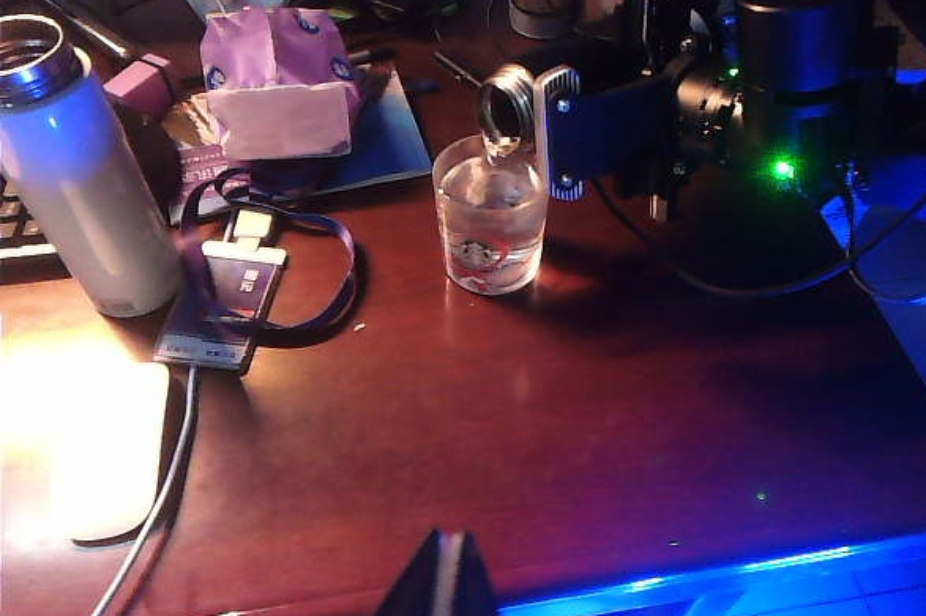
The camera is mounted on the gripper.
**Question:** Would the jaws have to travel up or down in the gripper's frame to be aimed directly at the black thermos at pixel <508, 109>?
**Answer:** Down.

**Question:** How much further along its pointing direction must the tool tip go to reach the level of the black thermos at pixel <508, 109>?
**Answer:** 35.8 centimeters forward.

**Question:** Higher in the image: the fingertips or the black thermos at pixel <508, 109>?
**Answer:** The black thermos at pixel <508, 109>.

